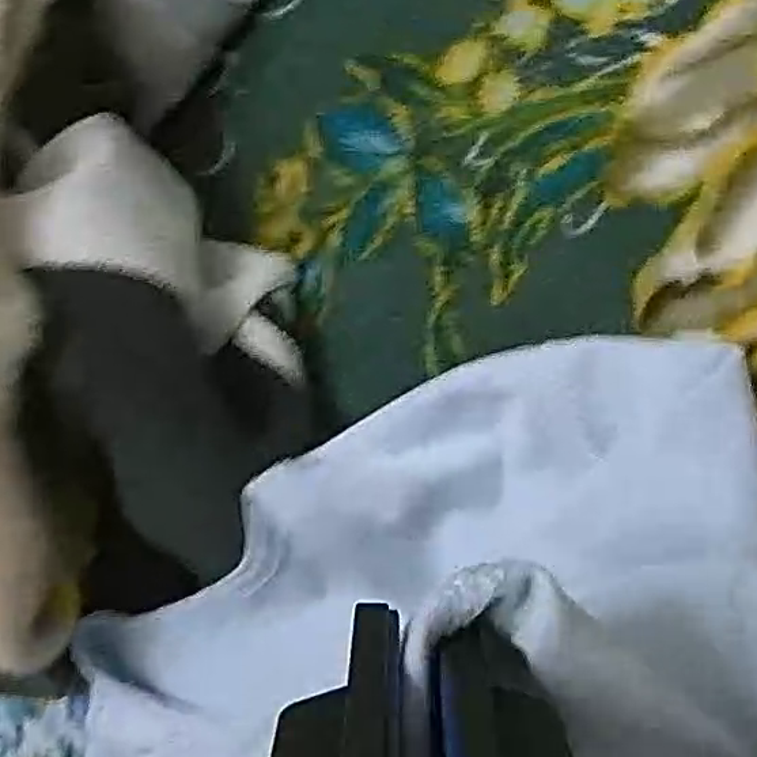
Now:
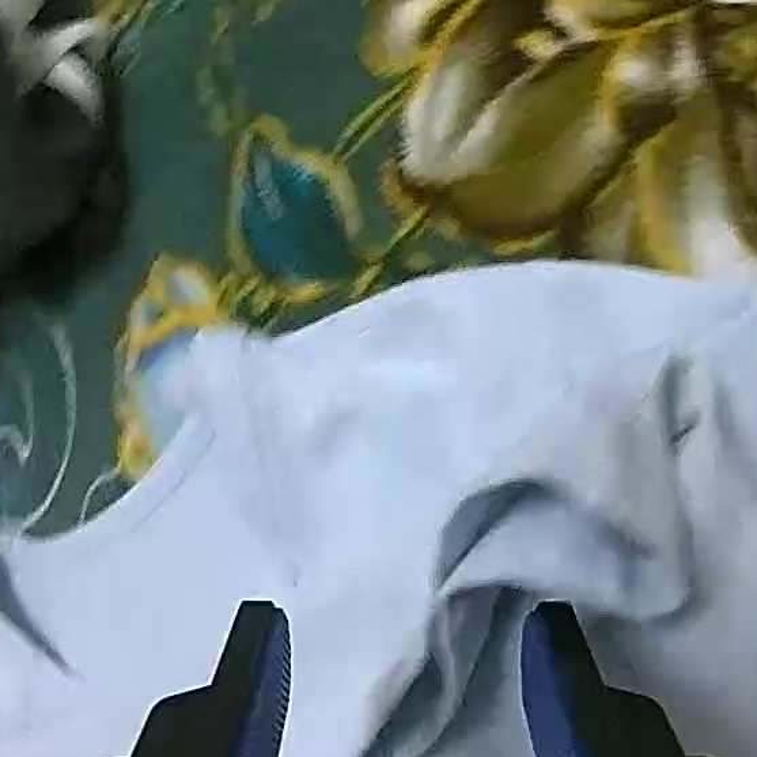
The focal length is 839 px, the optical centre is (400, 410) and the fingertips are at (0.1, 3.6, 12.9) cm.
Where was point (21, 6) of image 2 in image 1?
[188, 259]
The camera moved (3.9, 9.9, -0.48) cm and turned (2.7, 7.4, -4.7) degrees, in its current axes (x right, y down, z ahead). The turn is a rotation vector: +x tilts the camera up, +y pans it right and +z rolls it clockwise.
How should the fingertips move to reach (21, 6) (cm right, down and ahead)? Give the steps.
Same point in image 1: (188, 259)
Lens distortion: too large to triangulate
Depth by eye ≈ 25.1 cm
Right of the camera ≈ -13.5 cm
Down from the camera ≈ -14.4 cm
Offset = (right, down, depth) - fingertips = (-13.5, -14.4, 25.1) - (0.1, 3.6, 12.9) = (-13.6, -18.0, 12.2) cm
Between the fingers? no
